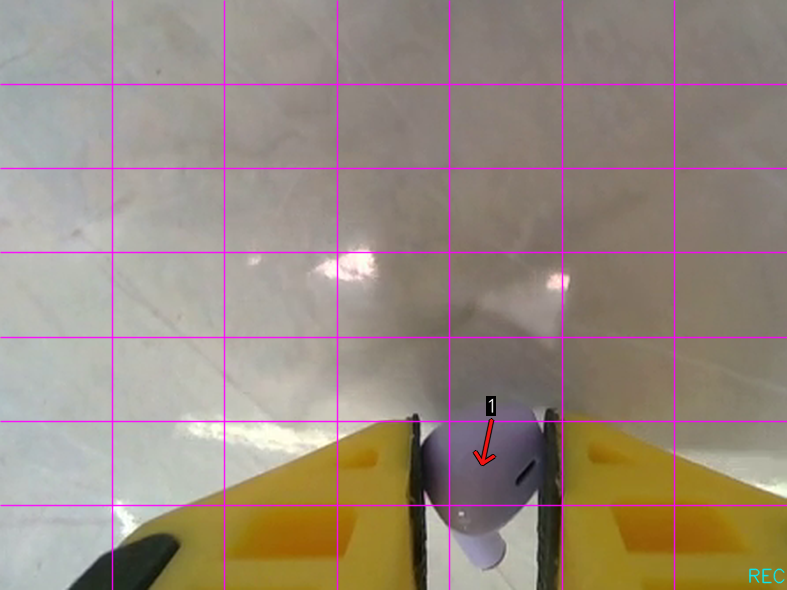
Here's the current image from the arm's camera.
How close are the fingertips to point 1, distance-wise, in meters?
0.007
